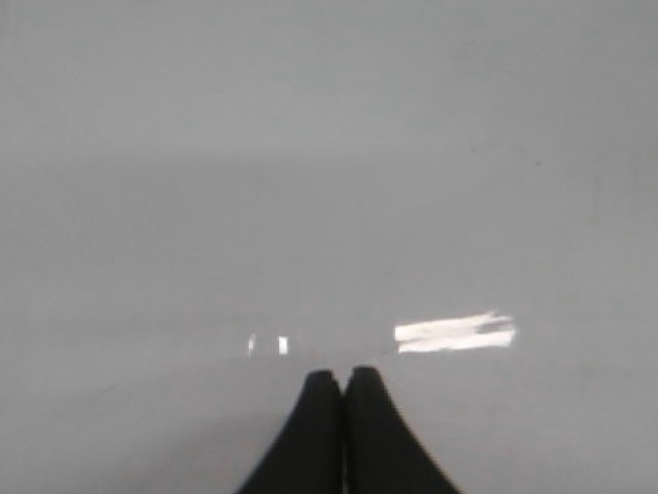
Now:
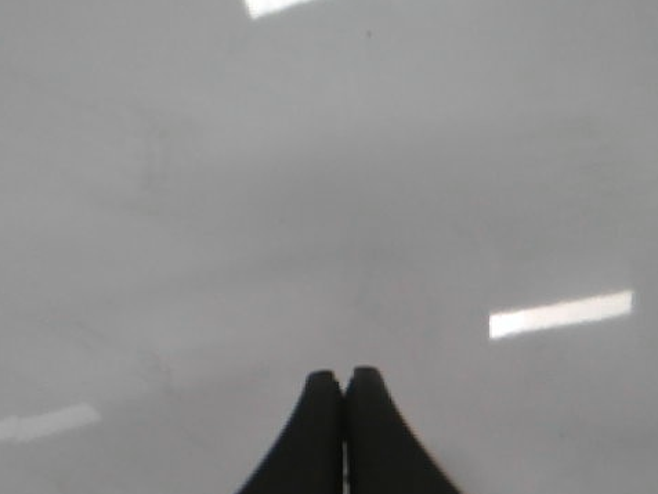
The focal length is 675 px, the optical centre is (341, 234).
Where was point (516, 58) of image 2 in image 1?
out of view
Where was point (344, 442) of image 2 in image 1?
on the gripper
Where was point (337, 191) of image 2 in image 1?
out of view
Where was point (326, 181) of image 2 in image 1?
out of view
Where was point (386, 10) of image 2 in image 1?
out of view
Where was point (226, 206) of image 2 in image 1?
out of view
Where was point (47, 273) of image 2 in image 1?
out of view
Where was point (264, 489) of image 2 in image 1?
on the gripper
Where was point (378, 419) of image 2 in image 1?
on the gripper
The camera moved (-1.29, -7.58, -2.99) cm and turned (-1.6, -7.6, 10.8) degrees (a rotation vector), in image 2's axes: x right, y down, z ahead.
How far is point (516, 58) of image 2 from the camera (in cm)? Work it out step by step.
Match in image 1: out of view, so can't triangulate
Depth ~ 18.1 cm
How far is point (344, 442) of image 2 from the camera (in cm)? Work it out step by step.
Match in image 1: it moves with the camera, so can't triangulate
Depth ~ 9.0 cm
